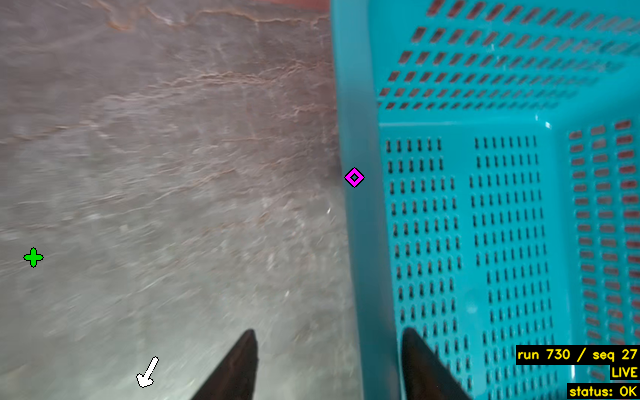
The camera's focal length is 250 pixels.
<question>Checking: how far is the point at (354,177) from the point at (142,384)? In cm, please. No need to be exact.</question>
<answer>around 19 cm</answer>
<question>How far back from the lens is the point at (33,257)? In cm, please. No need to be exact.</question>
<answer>around 15 cm</answer>
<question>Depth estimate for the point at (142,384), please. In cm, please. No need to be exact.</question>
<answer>around 16 cm</answer>
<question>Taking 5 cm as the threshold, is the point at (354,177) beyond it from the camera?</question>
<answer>yep</answer>
